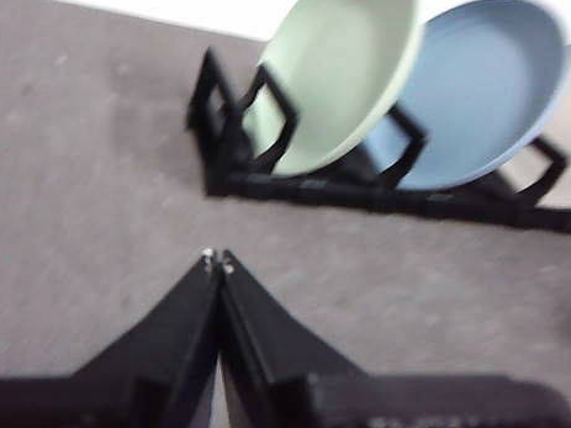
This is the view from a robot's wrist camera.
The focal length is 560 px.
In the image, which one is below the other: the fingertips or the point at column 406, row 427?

The point at column 406, row 427 appears below the fingertips in the image.

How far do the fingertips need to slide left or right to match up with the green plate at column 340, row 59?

Looks like 10.7 cm to the right.

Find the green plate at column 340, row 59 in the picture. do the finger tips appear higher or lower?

The finger tips are lower in the picture.

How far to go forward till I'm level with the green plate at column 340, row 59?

It's 37.1 cm.

